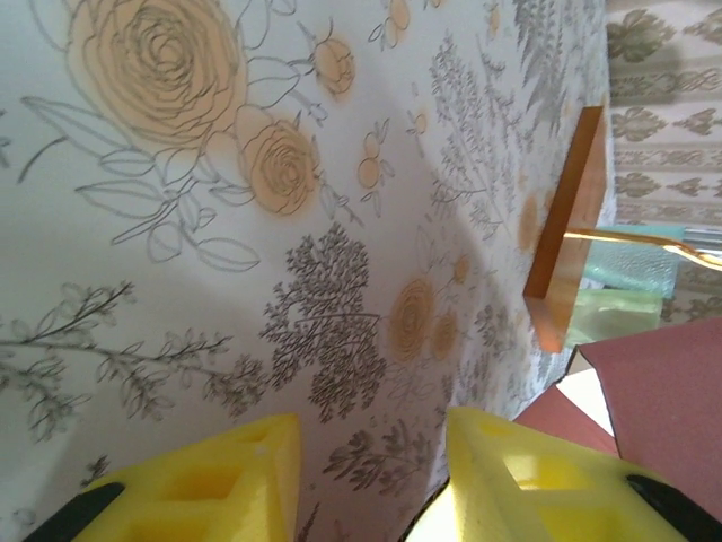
How far ahead of the fingertips is the wooden block, measured along the gripper's pointing direction? Roughly is fine. Don't use digits. -> twenty-nine centimetres
By how much, and which way, is the wooden block off to the side of the gripper? Roughly is fine. Don't use digits. -> eighteen centimetres right
